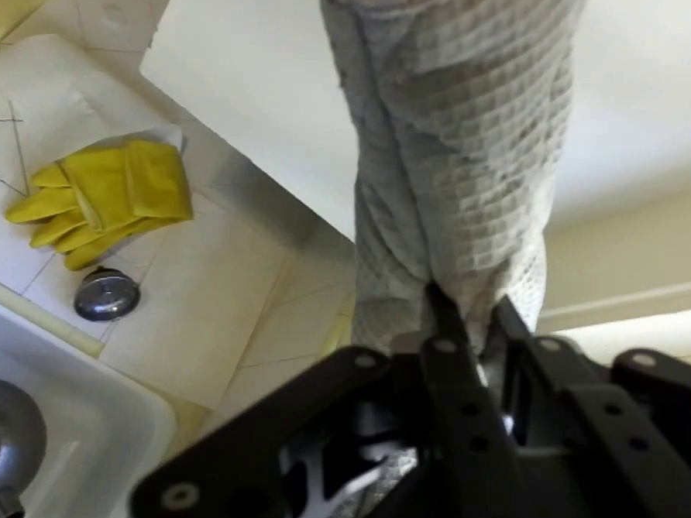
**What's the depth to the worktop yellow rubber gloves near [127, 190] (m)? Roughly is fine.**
Roughly 0.78m.

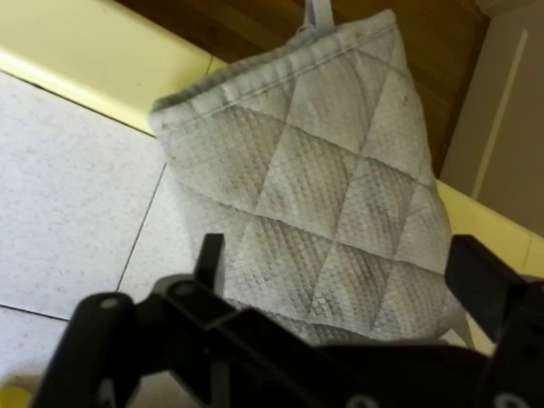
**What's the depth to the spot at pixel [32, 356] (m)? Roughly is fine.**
Roughly 0.21m.

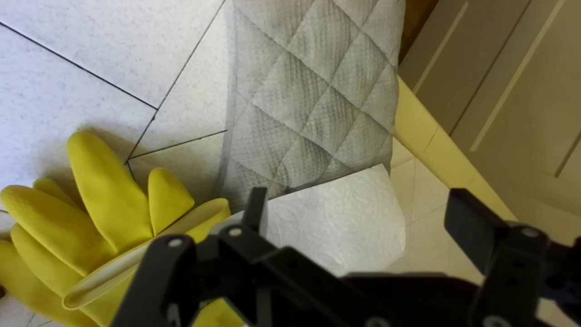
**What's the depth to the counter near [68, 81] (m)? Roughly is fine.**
Roughly 0.21m.

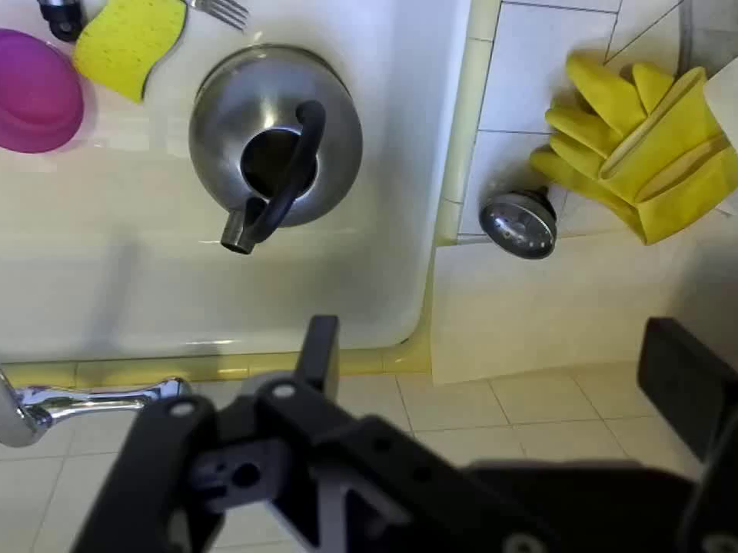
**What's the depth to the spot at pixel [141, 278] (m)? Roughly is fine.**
Roughly 0.68m.

